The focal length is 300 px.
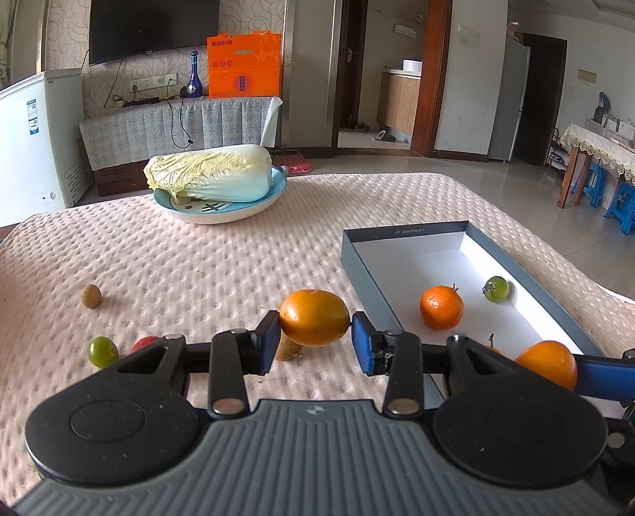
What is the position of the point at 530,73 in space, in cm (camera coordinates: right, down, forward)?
(274.1, -225.4, 254.9)

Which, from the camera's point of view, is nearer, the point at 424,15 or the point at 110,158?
the point at 110,158

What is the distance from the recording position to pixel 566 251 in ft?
4.488

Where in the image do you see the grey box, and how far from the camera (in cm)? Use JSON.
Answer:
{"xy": [528, 278], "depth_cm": 24.8}

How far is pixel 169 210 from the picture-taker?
34.0 centimetres

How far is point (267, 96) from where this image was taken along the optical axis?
58.71 inches

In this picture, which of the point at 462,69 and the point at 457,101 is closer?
the point at 462,69

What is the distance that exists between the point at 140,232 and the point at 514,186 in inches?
110.38

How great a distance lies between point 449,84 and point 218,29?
194.7 centimetres

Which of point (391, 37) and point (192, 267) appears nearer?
point (192, 267)

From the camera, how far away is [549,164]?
3.029 m

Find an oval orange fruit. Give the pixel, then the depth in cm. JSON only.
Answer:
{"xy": [314, 318], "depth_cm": 13.7}

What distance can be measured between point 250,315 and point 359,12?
142.78 inches

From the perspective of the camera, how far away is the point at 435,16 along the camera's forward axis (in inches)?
72.02

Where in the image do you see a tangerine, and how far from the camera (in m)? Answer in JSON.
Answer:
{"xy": [441, 308], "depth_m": 0.221}

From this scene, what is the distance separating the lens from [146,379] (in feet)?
0.208

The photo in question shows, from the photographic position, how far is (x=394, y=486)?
0.125ft

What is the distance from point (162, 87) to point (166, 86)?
0.029 meters

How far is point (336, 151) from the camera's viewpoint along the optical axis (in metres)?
2.272

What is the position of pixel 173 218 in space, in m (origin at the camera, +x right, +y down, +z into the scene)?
(-0.204, -0.044, 0.387)
